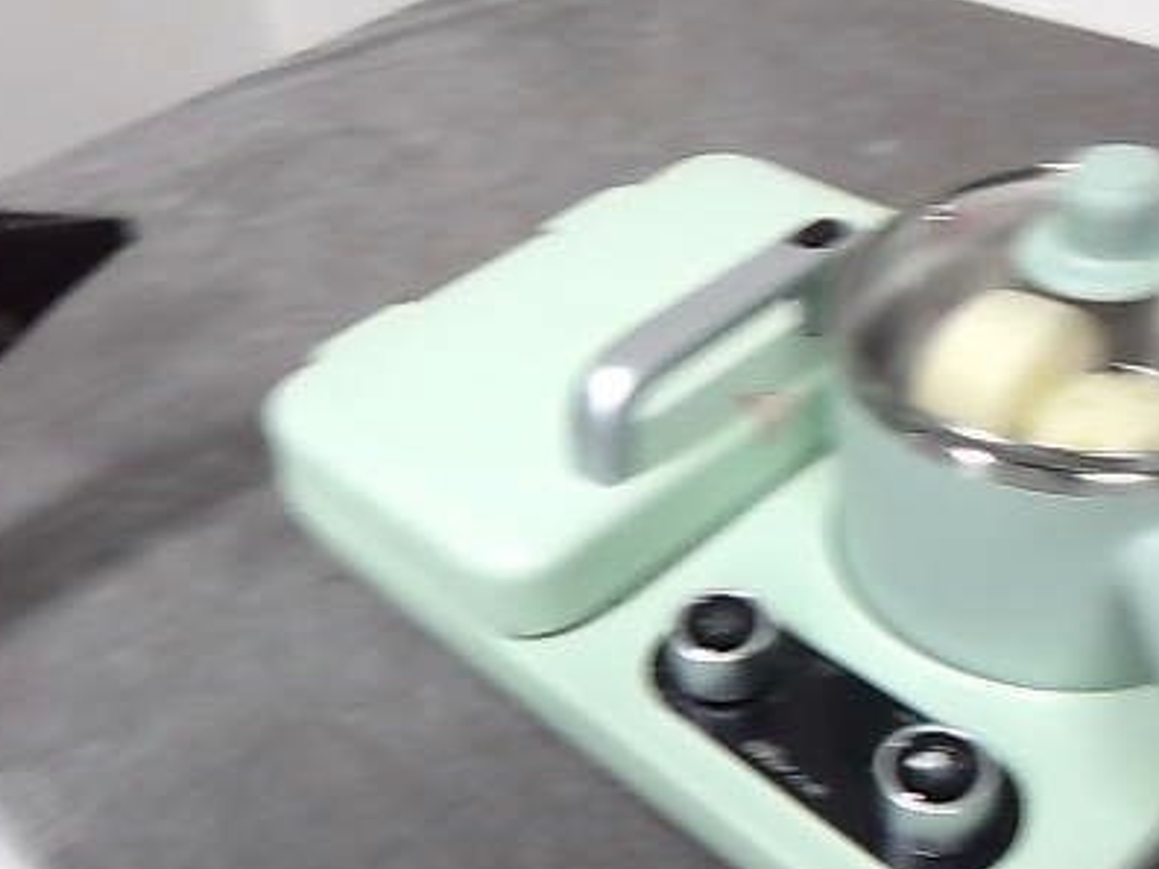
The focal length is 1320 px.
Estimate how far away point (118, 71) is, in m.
1.450
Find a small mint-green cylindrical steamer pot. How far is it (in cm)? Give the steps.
Pixel: (1031, 551)
Opposite edges: (1077, 690), (1116, 147)
Apparent size = sqrt((1116 - 1077)^2 + (690 - 147)^2) = 544 px
True size: about 15.6 cm
Distance from the camera = focal length * true size / apparent size = 1320 * 15.6 / 544 = 37.9 cm
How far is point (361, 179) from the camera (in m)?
0.797
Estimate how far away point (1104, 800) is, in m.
0.378
